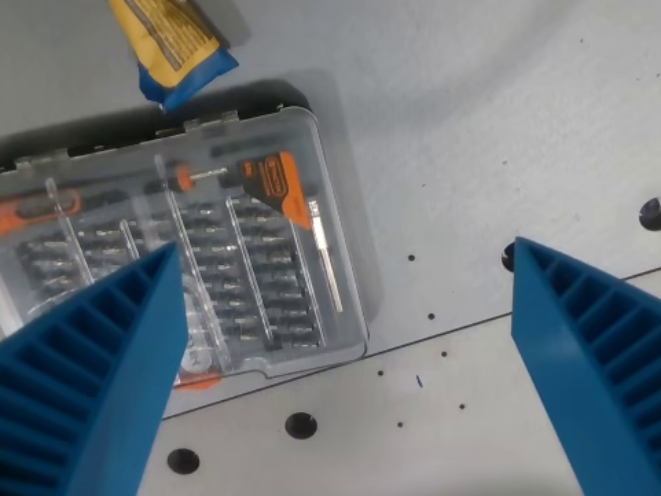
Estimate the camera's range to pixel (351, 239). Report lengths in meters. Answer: 0.414
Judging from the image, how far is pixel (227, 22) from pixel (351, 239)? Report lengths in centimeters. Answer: 11.9
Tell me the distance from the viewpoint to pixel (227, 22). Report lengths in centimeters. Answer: 37.1
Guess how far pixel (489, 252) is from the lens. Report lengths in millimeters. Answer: 417
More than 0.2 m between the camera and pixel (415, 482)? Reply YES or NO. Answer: YES.
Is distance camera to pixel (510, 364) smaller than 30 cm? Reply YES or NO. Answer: NO.
